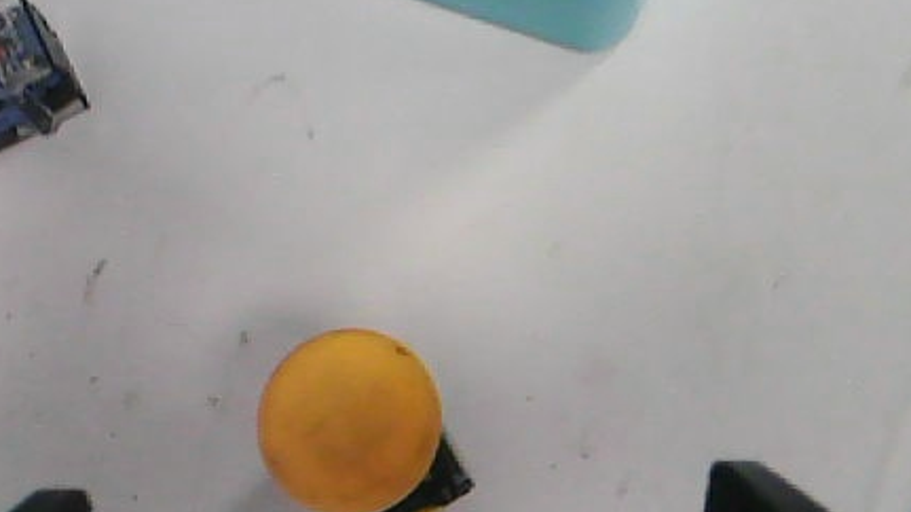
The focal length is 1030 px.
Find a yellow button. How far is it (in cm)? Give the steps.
Location: (351, 415)
Edge pixels: (308, 506), (391, 339)
Size in pixels = sqrt((391 - 308)^2 + (506 - 339)^2) = 186 px
Real size ≈ 4.0 cm
Depth = focal length * real size / size in pixels = 1030 * 4.0 / 186 = 22.2 cm
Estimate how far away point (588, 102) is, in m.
0.309
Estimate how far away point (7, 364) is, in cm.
30.9
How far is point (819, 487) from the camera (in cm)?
27.1
